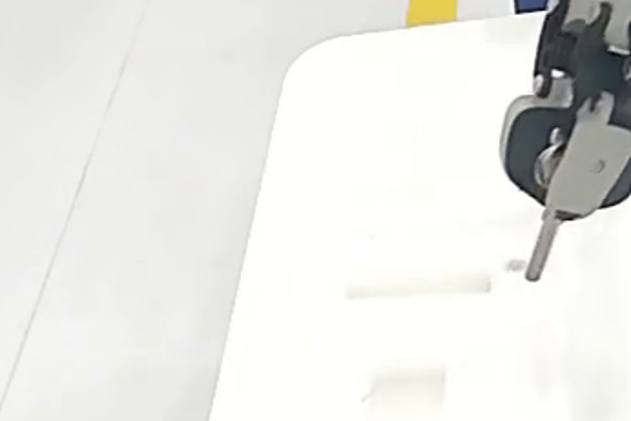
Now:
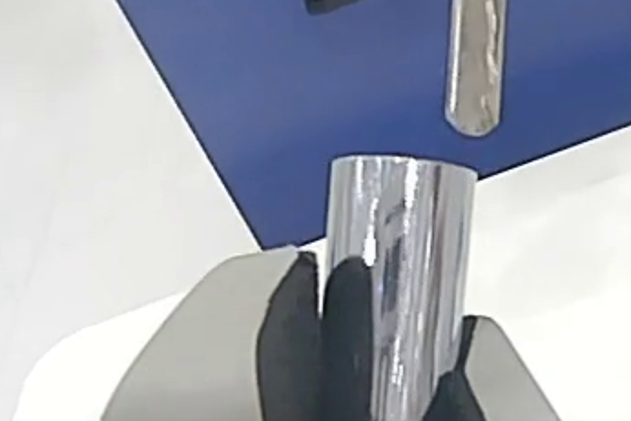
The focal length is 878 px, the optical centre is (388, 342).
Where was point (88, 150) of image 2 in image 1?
out of view
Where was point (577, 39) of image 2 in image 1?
out of view
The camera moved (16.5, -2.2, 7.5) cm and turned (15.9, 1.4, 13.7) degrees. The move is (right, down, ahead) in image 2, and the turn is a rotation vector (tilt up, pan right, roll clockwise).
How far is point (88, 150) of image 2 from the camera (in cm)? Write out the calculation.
Same point in image 1: out of view, so can't triangulate
Estimated depth ≈ 247.3 cm
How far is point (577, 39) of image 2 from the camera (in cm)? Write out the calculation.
Same point in image 1: out of view, so can't triangulate
Estimated depth ≈ 67.8 cm
